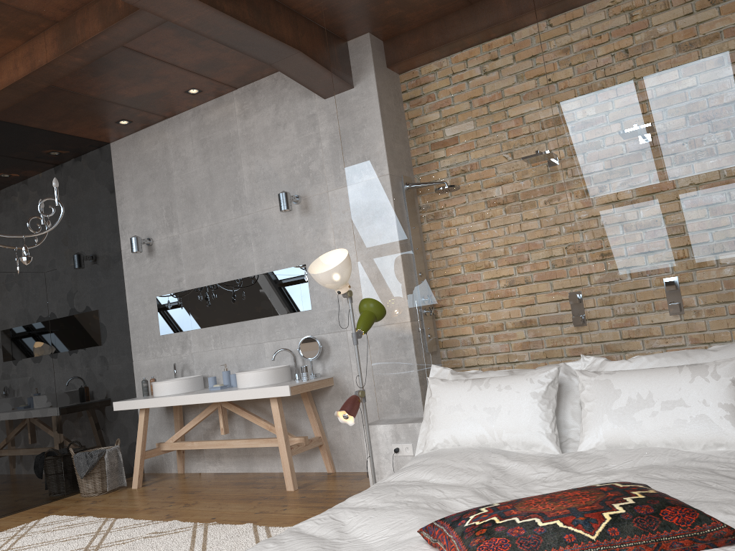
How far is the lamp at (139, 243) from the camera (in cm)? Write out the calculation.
Edge pixels: (130, 242), (153, 242)
True span ≈ 22.1 cm
Apparent span = 153 - 130 = 23 px
Focal length ≈ 640 px
Depth = focal length · true span / apparent span = 640 · 22.1 / 23 = 615.0 cm
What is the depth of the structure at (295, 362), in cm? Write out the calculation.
Edge pixels: (272, 355), (300, 378)
True span ≈ 28.8 cm
Apparent span = √((300 - 272)² + (378 - 355)²) = 36 px
Depth = focal length · true span / apparent span = 640 · 28.8 / 36 = 512.0 cm
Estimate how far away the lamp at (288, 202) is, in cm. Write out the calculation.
Edge pixels: (278, 200), (300, 200)
True span ≈ 18.0 cm
Apparent span = 300 - 278 = 22 px
Depth = focal length · true span / apparent span = 640 · 18.0 / 22 = 523.6 cm
